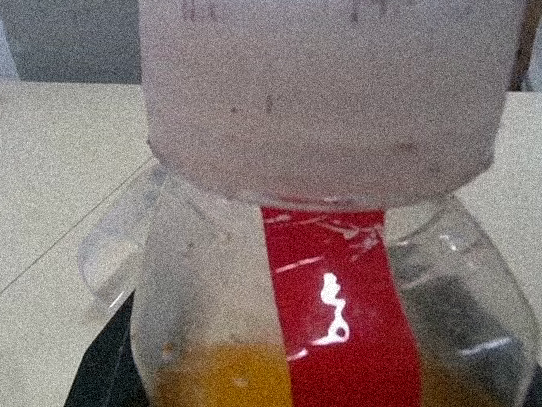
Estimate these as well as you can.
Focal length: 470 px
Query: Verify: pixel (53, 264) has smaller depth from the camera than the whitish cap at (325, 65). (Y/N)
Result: N
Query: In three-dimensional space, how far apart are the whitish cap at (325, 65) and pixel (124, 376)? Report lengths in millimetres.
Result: 49 mm
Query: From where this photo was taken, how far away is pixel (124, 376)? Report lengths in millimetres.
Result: 62 mm
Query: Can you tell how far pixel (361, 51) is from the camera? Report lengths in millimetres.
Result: 60 mm
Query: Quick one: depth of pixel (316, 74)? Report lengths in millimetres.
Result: 61 mm
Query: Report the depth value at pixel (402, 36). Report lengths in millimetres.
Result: 60 mm
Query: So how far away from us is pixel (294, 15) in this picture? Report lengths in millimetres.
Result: 58 mm
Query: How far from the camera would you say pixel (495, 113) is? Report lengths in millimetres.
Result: 71 mm
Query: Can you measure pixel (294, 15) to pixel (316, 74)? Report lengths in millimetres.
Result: 8 mm
